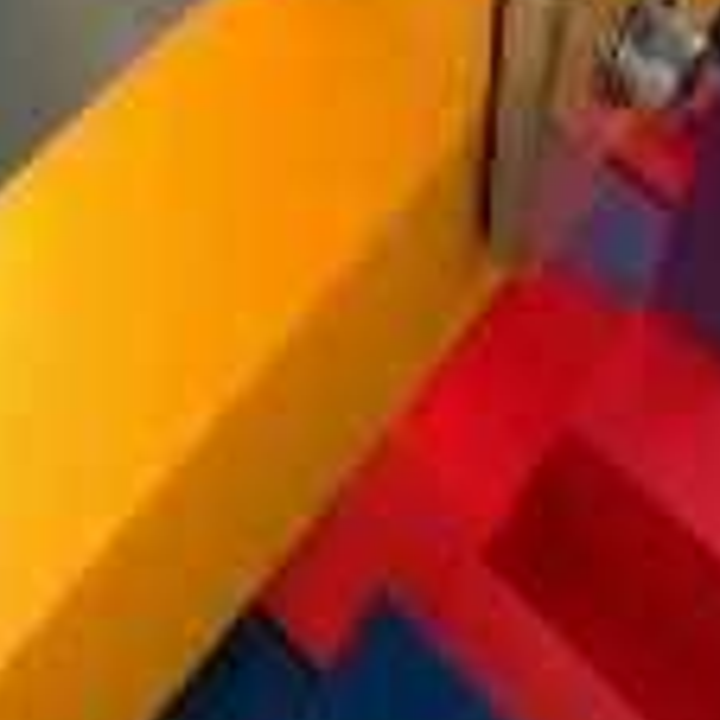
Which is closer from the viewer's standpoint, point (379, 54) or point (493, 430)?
point (379, 54)

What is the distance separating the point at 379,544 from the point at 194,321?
0.125 meters

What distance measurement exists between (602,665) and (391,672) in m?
0.118

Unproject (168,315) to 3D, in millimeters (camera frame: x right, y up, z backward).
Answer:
(-21, 4, -109)

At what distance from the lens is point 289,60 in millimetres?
124

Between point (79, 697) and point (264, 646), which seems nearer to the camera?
point (79, 697)

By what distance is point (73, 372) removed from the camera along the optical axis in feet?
0.347

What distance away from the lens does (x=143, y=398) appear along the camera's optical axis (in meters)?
0.105

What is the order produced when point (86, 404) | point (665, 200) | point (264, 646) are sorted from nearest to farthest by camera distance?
point (86, 404) → point (264, 646) → point (665, 200)

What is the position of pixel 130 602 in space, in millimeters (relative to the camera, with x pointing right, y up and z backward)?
(-24, -19, -106)

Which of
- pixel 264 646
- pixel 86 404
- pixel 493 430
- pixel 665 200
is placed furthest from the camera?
pixel 665 200

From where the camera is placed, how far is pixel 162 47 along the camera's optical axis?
0.124 m

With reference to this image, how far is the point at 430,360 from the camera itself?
14.3 cm

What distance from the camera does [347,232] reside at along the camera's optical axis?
11.5 cm

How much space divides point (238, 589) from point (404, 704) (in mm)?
34

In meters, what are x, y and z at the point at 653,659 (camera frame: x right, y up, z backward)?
(0.074, -0.056, -0.251)

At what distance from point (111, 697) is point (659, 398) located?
155 millimetres

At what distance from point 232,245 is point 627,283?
16.7 cm

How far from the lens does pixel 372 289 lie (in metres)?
0.120

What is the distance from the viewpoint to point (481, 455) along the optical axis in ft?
0.775

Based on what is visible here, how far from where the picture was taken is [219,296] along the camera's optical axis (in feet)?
0.362

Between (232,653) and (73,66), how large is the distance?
0.194 metres
